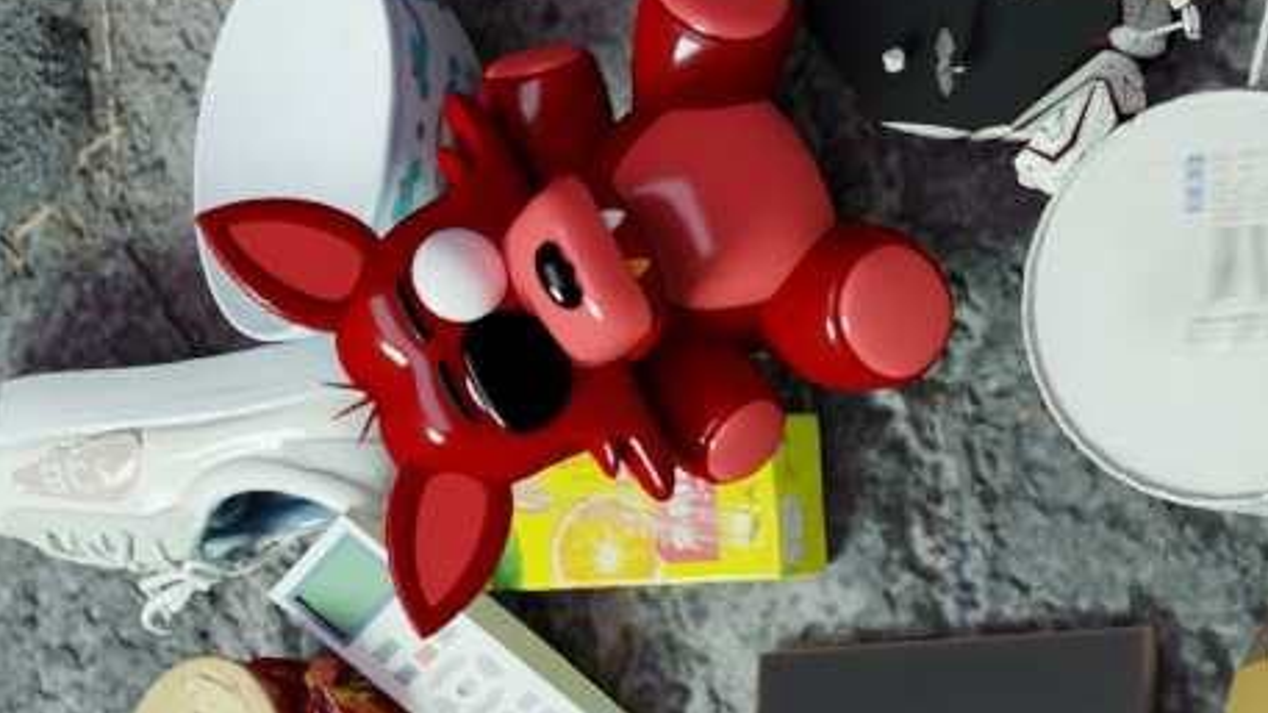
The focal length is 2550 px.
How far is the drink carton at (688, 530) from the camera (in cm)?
89.6
